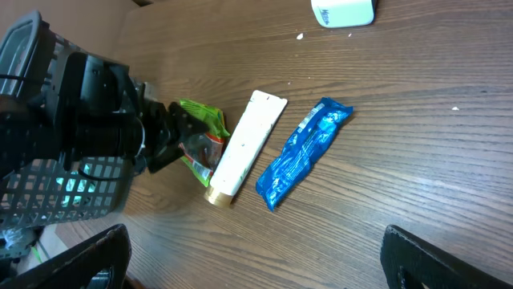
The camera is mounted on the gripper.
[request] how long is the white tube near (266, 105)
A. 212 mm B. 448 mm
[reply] A.
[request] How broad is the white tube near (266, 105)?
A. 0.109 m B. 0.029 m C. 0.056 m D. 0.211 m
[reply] C.
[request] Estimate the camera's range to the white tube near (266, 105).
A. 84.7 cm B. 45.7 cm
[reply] B.
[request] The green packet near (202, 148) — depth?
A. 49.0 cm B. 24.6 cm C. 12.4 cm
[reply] A.
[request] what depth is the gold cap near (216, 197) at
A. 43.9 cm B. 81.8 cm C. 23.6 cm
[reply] A.
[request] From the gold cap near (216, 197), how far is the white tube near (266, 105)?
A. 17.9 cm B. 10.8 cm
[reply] A.
